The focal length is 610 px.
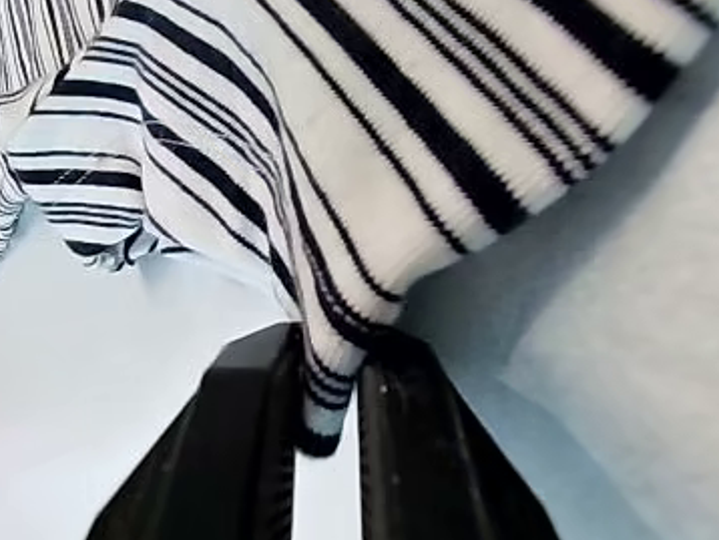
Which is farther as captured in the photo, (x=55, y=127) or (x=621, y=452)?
(x=55, y=127)

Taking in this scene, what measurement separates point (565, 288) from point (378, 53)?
0.037 m

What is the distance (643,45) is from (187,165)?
7.8cm

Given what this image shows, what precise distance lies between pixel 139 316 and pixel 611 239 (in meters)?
0.125

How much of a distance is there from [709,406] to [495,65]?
0.044m

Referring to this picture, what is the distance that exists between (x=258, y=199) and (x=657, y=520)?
0.236ft

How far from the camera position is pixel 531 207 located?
70 mm

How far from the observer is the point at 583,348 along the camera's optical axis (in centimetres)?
7.3

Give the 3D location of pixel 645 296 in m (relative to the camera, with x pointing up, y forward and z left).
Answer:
(-0.003, 0.068, -0.032)

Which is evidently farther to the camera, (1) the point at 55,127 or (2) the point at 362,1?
(1) the point at 55,127

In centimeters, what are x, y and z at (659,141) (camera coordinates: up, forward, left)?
(1.3, 6.5, -3.1)

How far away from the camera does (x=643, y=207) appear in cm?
6.7

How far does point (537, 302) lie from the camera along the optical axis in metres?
0.075

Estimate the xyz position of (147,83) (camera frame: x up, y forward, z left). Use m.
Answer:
(0.036, 0.120, 0.041)

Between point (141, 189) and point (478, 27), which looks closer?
point (478, 27)

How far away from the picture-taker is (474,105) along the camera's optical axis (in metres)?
0.071

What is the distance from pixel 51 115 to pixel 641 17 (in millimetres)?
136

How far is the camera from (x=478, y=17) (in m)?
0.070

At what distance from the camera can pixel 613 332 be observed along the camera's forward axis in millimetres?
70

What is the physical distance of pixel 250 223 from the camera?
4.01 inches

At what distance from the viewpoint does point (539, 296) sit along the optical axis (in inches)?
2.93
